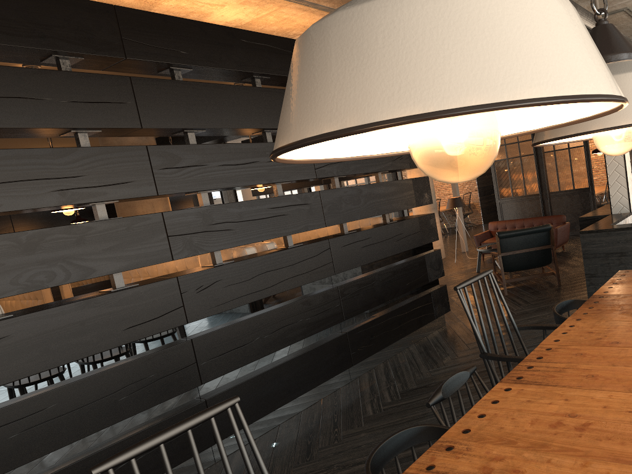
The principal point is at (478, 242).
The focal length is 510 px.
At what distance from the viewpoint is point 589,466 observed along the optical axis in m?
1.22

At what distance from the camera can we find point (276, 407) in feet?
11.7

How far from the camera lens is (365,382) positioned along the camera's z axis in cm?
419

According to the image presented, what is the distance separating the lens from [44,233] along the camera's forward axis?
2.50 m

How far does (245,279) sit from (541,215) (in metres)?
8.03

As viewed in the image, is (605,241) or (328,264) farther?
(605,241)

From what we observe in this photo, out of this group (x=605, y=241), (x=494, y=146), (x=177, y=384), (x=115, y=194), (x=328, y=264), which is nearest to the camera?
(x=494, y=146)

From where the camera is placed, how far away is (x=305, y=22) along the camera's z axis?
4.62 metres

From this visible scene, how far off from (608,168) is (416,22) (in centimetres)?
580

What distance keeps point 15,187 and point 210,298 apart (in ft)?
3.65

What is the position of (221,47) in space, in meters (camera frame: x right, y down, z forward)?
(-1.70, -1.28, 3.38)

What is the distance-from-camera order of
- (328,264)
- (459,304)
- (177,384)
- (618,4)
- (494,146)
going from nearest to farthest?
(494,146)
(177,384)
(328,264)
(618,4)
(459,304)

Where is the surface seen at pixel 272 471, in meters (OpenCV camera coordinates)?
(-1.20, 1.34, 3.00)

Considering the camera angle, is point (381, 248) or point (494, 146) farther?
point (381, 248)

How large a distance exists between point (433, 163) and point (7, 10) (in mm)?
3085

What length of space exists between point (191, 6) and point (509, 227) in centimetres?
624

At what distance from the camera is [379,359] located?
4.56m

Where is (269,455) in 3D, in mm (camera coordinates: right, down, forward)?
(-1299, 1330, 3196)

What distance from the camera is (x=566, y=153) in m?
10.3

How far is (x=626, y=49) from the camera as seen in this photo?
3.39ft

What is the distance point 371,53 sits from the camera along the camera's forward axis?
0.39 m

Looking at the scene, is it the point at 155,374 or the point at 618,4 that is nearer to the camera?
the point at 155,374

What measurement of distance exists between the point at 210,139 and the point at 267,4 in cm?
297
